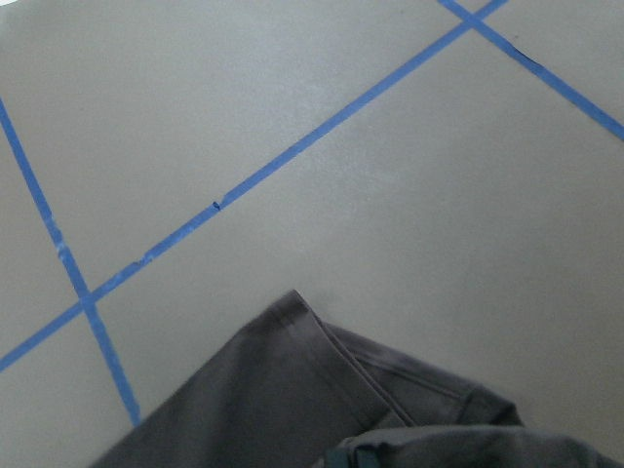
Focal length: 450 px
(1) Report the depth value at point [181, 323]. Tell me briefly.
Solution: Estimated at 33.6 centimetres.
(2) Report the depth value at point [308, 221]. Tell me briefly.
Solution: Estimated at 34.5 centimetres.
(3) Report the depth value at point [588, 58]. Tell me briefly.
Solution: Estimated at 34.7 centimetres.
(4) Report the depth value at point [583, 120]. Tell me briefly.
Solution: Estimated at 32.9 centimetres.
